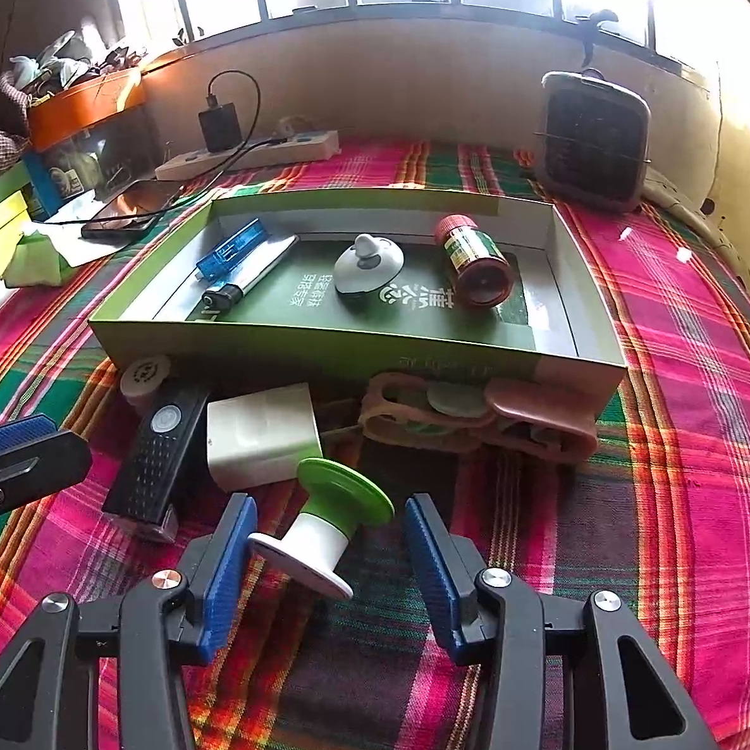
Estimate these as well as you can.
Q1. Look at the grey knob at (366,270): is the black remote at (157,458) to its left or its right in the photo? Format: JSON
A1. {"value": "left"}

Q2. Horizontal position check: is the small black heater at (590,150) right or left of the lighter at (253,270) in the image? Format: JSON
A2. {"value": "right"}

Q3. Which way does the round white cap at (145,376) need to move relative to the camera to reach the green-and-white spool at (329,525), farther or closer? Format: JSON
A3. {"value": "closer"}

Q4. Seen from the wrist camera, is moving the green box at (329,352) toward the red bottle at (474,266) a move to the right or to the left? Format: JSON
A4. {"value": "right"}

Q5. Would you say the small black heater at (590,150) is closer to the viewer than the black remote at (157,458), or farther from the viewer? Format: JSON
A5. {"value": "farther"}

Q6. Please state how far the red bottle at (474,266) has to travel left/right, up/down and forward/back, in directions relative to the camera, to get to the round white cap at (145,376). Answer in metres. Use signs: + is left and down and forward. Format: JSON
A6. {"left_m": 0.152, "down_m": 0.052, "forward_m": -0.003}

